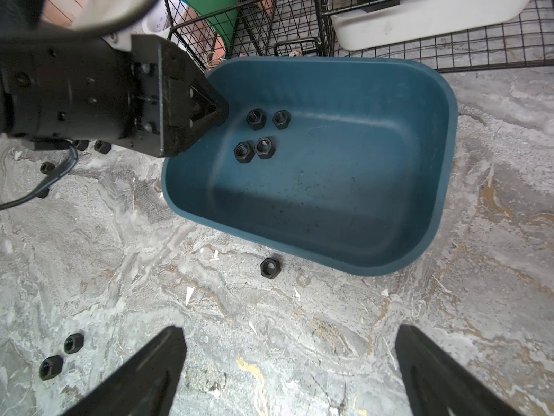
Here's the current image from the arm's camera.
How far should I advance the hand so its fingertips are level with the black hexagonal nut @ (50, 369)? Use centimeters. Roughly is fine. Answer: 10
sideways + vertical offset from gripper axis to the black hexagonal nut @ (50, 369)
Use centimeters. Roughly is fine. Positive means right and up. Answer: [-29, -20]
